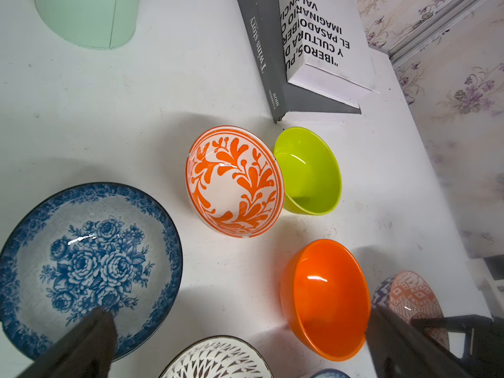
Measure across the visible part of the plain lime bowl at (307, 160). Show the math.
Real span ≈ 11.1 cm
Opposite edges: (300, 127), (317, 214)
Span in pixels = √((317 - 300)² + (214 - 127)²) = 89 px
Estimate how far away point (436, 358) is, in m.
0.07
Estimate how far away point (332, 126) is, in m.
0.48
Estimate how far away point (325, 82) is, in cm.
40.7
